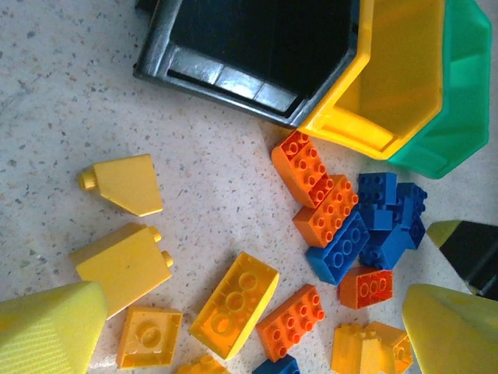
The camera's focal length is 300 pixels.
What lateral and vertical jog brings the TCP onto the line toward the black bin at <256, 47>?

0 cm right; 6 cm up

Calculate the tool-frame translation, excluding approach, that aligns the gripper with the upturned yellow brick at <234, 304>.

1 cm left; 9 cm down

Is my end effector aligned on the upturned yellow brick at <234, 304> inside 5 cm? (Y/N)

N

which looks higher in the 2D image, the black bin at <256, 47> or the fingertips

the black bin at <256, 47>

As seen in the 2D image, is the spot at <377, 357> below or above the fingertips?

below

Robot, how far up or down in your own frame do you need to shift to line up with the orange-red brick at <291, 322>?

14 cm down

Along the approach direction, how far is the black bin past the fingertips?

20 cm

